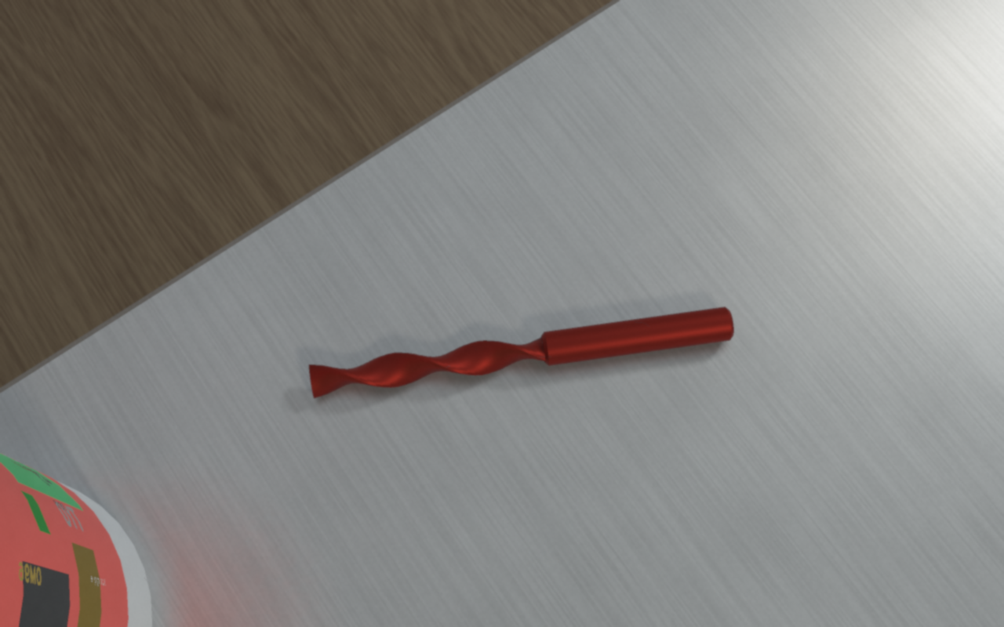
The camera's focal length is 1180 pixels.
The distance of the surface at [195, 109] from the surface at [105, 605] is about 89.2 cm.
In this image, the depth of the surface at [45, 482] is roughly 20.5 cm.
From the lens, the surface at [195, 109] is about 104.0 cm away.
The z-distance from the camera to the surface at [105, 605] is 20.3 cm.
